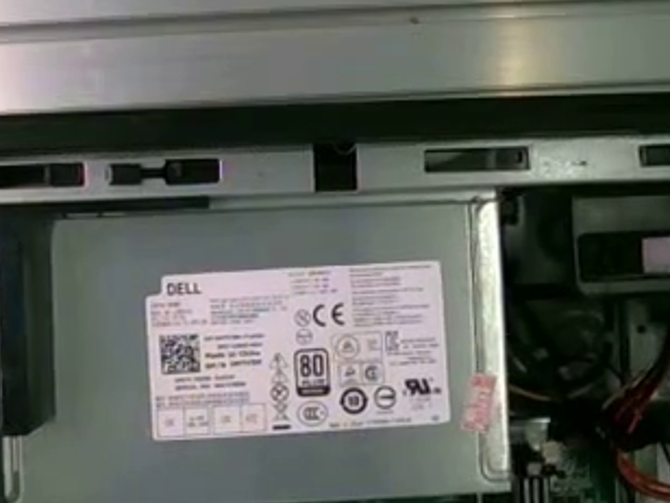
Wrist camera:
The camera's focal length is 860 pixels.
> Depth reading at the point at x=346, y=210? Round it. Tell me briefly.
I'd say 23 centimeters.
> The point at x=531, y=501 further away than the point at x=568, y=133? (Y/N)
Y
> Give an estimate of the distance between the point at x=346, y=210 and the point at x=531, y=501. Round it. Tell me briefly.
About 20 centimeters, straight-line.
> What's nearer the camera in this picture, the point at x=621, y=109 or the point at x=222, y=16? Tell me briefly.
The point at x=621, y=109 is closer.
> Estimate the distance from the camera to the point at x=442, y=9. Round it. Tell me briefly.
Its depth is about 39 centimeters.
> Distance from the point at x=568, y=133 to the point at x=222, y=16? Round it. Tell me briefly.
Close to 20 centimeters.
> depth from camera for the point at x=153, y=86
Round it. Tell me briefly.
Approximately 38 centimeters.
